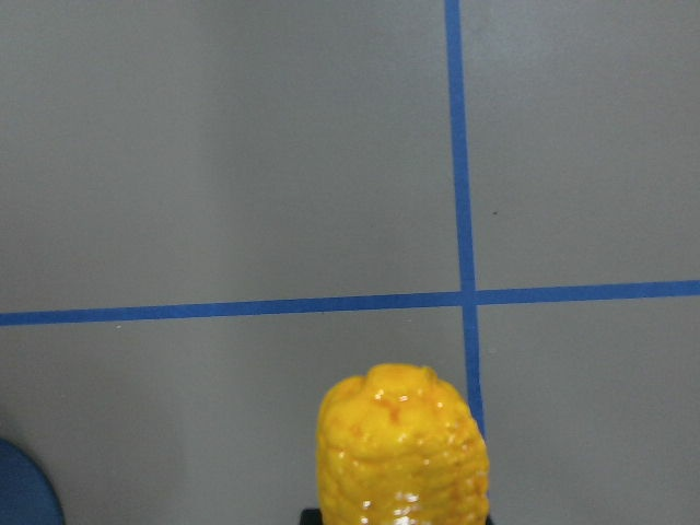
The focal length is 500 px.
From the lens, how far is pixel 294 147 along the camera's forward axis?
14.08 inches

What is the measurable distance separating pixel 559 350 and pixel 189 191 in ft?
0.92

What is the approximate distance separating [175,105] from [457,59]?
0.20 m

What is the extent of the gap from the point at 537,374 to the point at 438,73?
0.698 ft

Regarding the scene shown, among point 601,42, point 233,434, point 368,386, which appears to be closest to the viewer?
point 368,386

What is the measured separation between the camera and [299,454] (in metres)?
0.36

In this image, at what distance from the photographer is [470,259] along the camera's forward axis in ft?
1.12

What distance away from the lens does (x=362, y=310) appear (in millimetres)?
354

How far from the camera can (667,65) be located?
31.9 cm

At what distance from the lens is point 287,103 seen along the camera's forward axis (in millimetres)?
357

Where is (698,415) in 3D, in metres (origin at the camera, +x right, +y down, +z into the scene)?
(0.223, 0.099, 0.321)

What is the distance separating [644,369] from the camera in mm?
326

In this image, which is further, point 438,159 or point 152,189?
point 152,189

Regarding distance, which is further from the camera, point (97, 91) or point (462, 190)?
point (97, 91)

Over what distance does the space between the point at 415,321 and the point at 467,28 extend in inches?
7.88

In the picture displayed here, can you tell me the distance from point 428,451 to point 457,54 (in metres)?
0.28

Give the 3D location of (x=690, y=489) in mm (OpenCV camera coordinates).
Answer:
(220, 148, 323)

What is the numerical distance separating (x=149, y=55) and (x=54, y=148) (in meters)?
0.10

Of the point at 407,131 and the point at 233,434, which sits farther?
the point at 233,434

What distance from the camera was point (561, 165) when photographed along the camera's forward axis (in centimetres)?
33.1

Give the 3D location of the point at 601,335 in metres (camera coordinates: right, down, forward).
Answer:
(0.164, 0.049, 0.329)

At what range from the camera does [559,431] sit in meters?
0.34

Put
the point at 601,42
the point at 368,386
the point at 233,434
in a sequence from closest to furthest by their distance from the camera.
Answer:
the point at 368,386, the point at 601,42, the point at 233,434
